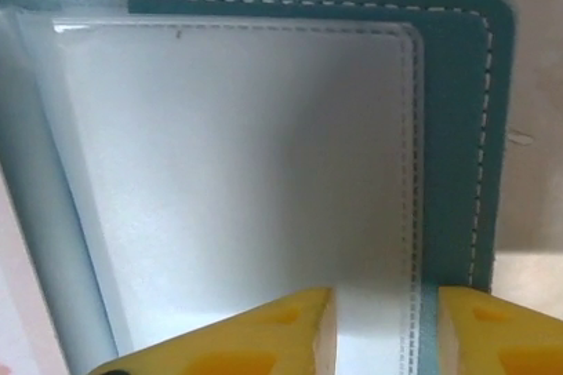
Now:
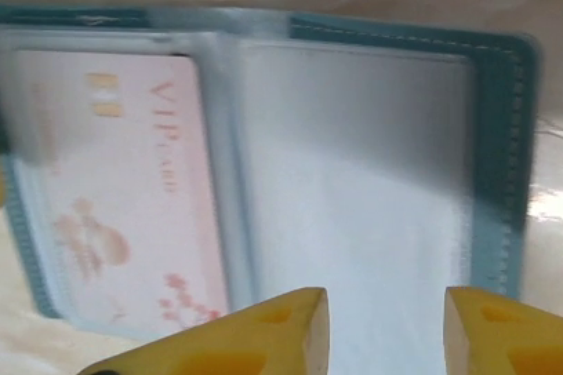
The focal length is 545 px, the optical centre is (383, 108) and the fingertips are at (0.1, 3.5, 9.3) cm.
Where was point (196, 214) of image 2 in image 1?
[10, 278]
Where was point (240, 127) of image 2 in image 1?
[68, 147]
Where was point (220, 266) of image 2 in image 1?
[57, 343]
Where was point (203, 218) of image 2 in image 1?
[22, 282]
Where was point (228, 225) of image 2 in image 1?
[63, 284]
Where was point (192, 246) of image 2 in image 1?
[12, 320]
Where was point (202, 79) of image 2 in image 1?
out of view
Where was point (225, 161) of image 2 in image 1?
[46, 201]
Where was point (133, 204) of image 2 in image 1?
out of view
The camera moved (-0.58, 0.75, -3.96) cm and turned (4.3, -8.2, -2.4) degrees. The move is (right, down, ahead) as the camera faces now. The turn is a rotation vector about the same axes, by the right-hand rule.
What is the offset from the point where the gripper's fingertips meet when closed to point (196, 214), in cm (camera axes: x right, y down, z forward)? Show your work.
In image 1: (10, 278)
Lens distortion: small
Corrected for the turn = (10, 278) rotated by (-4.3, 8.2, 2.4) degrees = (101, 294)
Parallax in x = 101 - 196 = -95 px
Pixels from centre = 101 - 383 = -282 px
Depth = (focal length * move right - pixels from centre * move ahead) / parallax = (545 * (-0.58) - (-282) * (-3.96)) / (-95) = (-316.1 - 1116.72) / (-95) = -1432.82 / (-95) = 15.1 cm
Right of the camera = (x - centre x) * depth / focal length = (196 - 383) * 15.1 / 545 = -5.2 cm
Down from the camera = (y - centre y) * depth / focal length = (214 - 108) * 15.1 / 545 = 2.9 cm
From the fingertips = (right, down, depth) - fingertips = (-5.2, 2.9, 15.1) - (0.1, 3.5, 9.3) = (-5.3, -0.6, 5.8) cm
Between the fingers? no
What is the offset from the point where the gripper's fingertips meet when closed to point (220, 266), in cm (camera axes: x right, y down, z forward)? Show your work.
In image 1: (57, 343)
Lens distortion: small
Corrected for the turn = (57, 343) rotated by (-4.3, 8.2, 2.4) degrees = (137, 362)
Parallax in y = 362 - 266 = 96 px
Pixels from centre = 362 - 108 = 254 px
Depth = (focal length * move down - pixels from centre * move ahead) / parallax = (545 * 0.75 - 254 * (-3.96)) / 96 = (408.75 - (-1005.84)) / 96 = 1414.59 / 96 = 14.7 cm
Right of the camera = (x - centre x) * depth / focal length = (220 - 383) * 14.7 / 545 = -4.4 cm
Down from the camera = (y - centre y) * depth / focal length = (266 - 108) * 14.7 / 545 = 4.3 cm
From the fingertips = (right, down, depth) - fingertips = (-4.4, 4.3, 14.7) - (0.1, 3.5, 9.3) = (-4.5, 0.8, 5.4) cm
Between the fingers? no
